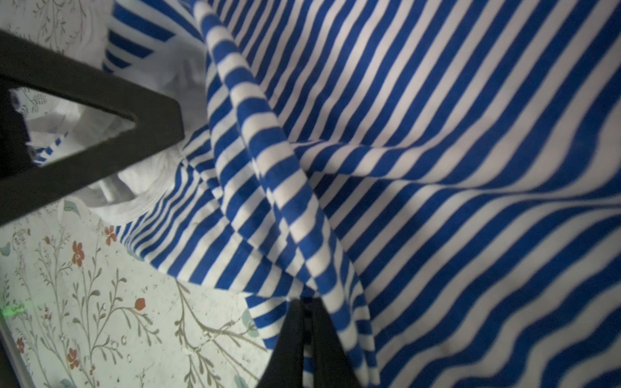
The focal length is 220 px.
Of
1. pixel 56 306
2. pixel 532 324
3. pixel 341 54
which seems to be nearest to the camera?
pixel 532 324

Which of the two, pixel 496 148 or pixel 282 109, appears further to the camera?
pixel 282 109

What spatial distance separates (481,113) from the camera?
76 millimetres

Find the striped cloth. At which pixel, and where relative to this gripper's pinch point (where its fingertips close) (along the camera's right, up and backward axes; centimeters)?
(436, 167), offset (4.4, 5.8, 1.9)

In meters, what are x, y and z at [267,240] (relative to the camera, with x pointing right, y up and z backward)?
(-0.019, -0.022, -0.103)

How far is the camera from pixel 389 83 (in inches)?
3.44

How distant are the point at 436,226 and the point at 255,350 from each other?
10.4cm

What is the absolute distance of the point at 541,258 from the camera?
0.225 ft

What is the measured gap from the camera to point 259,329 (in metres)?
0.106

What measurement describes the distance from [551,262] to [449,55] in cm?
7.3

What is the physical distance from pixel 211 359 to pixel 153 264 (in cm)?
6.0

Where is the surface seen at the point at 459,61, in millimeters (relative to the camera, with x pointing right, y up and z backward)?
(55, 44, -79)

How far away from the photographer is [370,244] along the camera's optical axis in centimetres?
8.9

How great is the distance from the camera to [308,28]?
101 mm

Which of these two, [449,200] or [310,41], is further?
[310,41]

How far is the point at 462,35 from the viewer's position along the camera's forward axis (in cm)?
7.8

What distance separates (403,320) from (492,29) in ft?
0.338

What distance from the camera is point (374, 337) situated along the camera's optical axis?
8.7 cm
